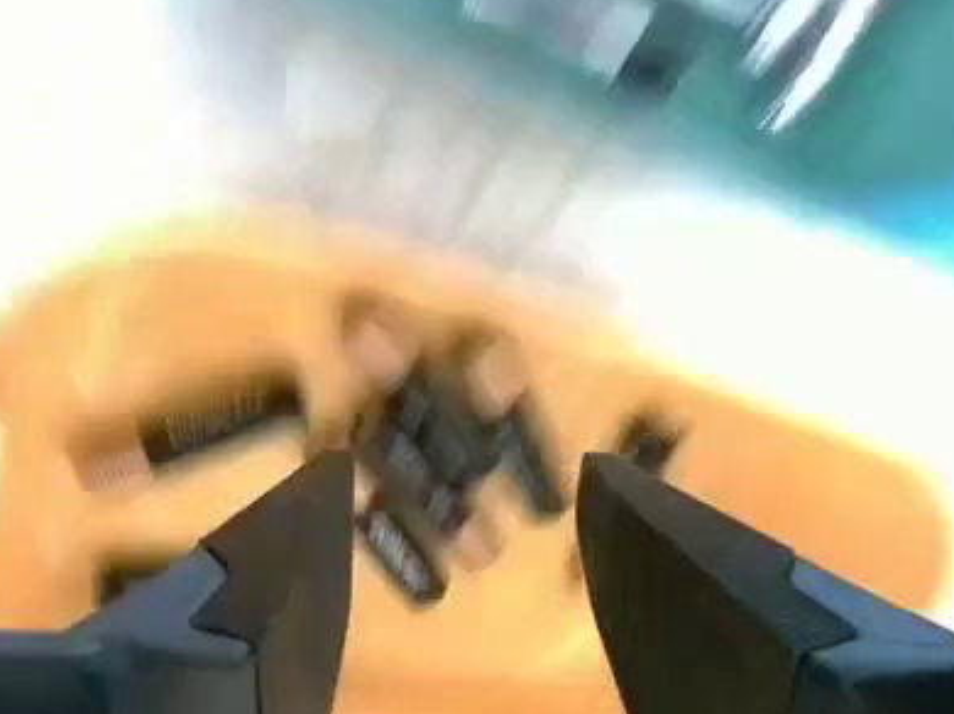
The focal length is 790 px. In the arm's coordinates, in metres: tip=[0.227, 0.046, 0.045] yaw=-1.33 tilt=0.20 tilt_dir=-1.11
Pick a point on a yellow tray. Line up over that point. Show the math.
Yellow tray: at (23, 514)
Where the gripper would land: (375, 377)
Error right in the picture ≈ -0.069 m
Error up in the picture ≈ -0.024 m
Picture right, in the arm's axes = (cos(yaw), sin(yaw)) = (cos(-1.33), sin(-1.33)) = (0.238, -0.971)
Picture up, in the arm's axes = (-sin(yaw), cos(yaw)) = (0.971, 0.238)
Move = error right × picture right + error up × picture up = -0.069 × (0.238, -0.971) + (-0.024) × (0.971, 0.238) = (-0.040, 0.061) m
Goal = tip + move = (0.227, 0.046) + (-0.040, 0.061) = (0.187, 0.107) m
Distance to move = √((-0.040)² + 0.061²) = 0.073 m
Lined up before the move (within 0.02 m)? 0.073 ≥ 0.02, so no
